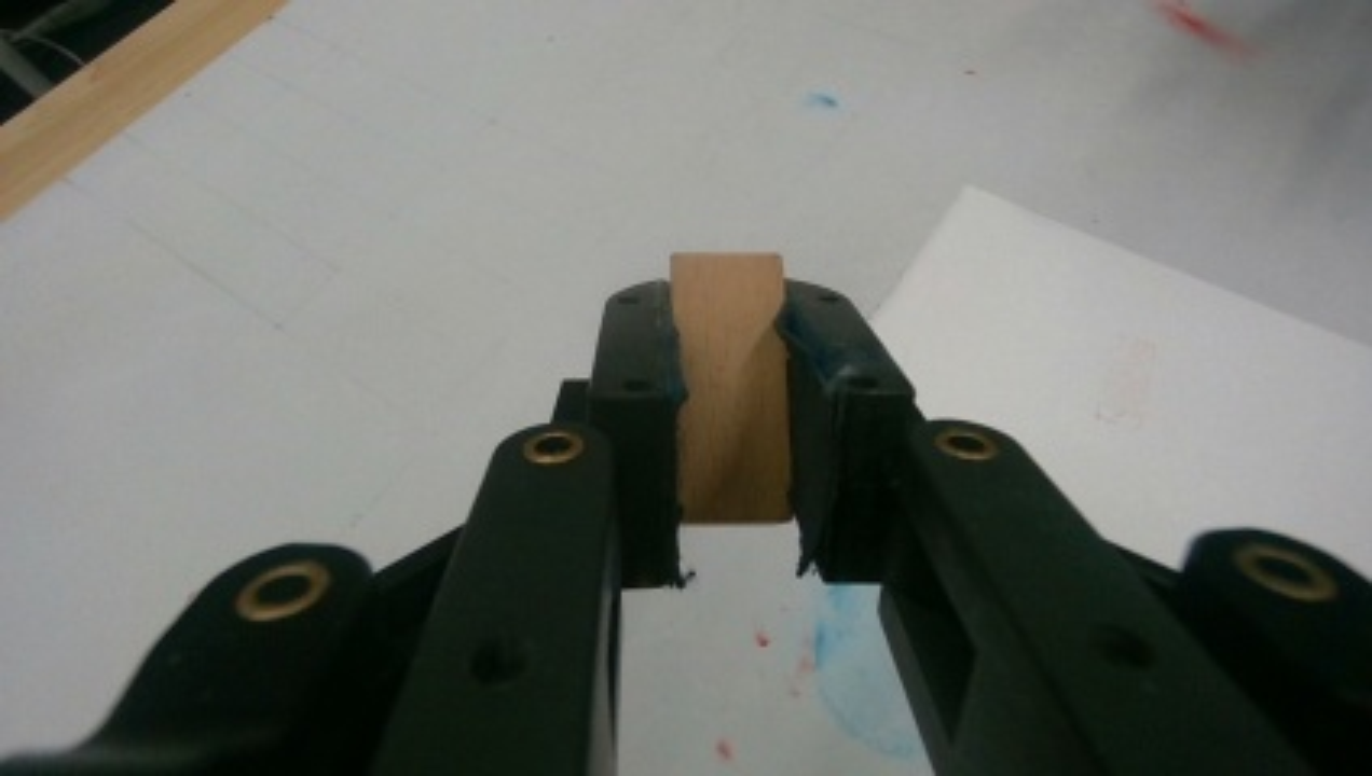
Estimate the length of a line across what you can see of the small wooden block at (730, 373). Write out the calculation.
Actual span: about 3.9 cm
Endpoints: (727, 255), (736, 523)
Span in the image = sqrt((736 - 727)^2 + (523 - 255)^2) = 268 px
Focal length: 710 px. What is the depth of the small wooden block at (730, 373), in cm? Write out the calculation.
Depth = focal length * actual span / span in the image = 710 * 3.9 / 268 = 10.3 cm
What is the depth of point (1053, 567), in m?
0.060
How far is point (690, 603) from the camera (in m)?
0.199
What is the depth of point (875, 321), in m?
0.234
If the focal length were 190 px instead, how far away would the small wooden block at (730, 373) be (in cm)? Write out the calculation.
Depth = focal length * actual span / span in the image = 190 * 3.9 / 268 = 2.8 cm
